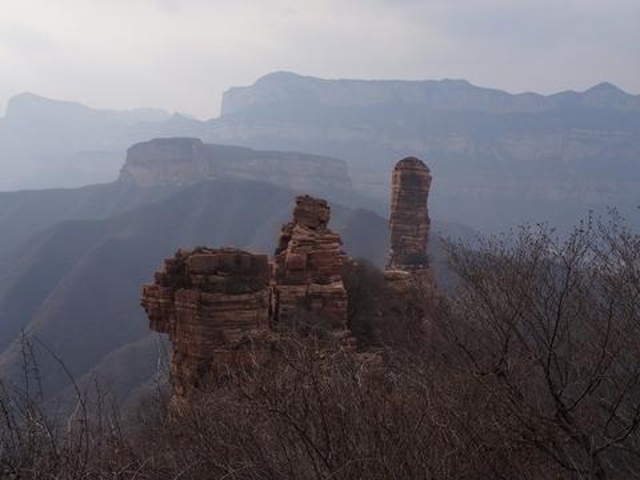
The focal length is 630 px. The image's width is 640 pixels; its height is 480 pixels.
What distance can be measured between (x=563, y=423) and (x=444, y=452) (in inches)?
69.9

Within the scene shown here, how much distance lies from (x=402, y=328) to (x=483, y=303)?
460 inches

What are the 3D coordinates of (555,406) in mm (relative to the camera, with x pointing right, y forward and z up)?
(3329, 9087, -2353)

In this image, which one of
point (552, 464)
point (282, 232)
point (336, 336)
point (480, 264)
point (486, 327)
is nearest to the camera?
point (552, 464)

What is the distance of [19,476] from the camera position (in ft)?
20.6

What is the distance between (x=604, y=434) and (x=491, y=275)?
13.8 feet

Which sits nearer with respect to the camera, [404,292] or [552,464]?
[552,464]

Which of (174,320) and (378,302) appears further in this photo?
(378,302)

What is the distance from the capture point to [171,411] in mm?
14485

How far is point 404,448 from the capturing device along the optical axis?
26.0ft

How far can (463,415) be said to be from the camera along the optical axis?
9003 mm

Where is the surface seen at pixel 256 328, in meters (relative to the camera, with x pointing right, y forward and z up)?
(-1.83, 18.20, -2.56)

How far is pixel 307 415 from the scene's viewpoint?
8272mm

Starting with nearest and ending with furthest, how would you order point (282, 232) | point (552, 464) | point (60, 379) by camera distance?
point (552, 464) → point (282, 232) → point (60, 379)

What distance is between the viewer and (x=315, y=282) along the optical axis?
21.5 metres

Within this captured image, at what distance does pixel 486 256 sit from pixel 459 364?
2839 millimetres

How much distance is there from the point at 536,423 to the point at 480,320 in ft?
9.56

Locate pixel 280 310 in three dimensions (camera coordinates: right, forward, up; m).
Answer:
(-1.28, 20.51, -2.28)

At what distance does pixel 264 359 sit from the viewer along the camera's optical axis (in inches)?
624

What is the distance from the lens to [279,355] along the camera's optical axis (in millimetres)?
14242

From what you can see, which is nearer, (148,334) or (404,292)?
(404,292)

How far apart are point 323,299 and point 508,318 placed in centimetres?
1083

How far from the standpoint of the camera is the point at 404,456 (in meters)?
7.78
